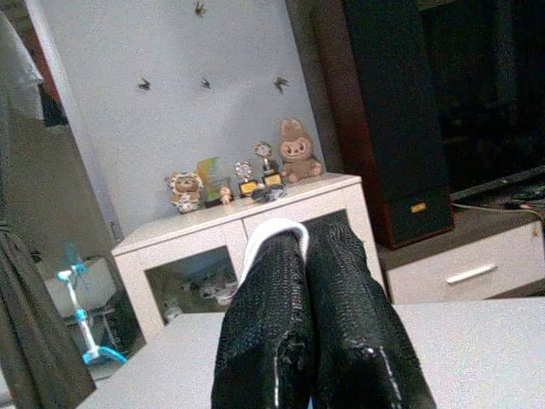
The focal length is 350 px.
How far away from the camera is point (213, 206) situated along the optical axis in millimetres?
1214

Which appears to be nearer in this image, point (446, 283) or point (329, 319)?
point (329, 319)

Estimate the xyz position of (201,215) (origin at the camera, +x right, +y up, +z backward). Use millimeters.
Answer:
(-223, -50, -1098)

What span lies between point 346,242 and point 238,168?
118.4cm

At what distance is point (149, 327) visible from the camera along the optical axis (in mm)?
945

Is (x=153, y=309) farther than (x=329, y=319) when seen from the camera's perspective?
Yes

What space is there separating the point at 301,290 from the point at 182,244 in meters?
0.914

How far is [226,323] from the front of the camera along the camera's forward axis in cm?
6.8

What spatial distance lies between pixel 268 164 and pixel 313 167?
0.536 feet

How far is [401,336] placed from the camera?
61 mm

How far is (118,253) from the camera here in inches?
36.18

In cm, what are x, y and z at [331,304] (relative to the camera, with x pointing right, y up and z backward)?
(1.1, -2.0, -6.6)

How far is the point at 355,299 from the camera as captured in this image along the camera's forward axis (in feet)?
0.212

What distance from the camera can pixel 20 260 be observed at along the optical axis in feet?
3.416

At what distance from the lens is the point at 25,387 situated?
3.336 feet

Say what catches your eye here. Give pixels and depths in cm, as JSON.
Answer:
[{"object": "cloth", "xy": [274, 226], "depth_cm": 9.9}]

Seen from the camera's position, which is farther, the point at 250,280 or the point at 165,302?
the point at 165,302

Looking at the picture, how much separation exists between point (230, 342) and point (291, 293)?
0.014m
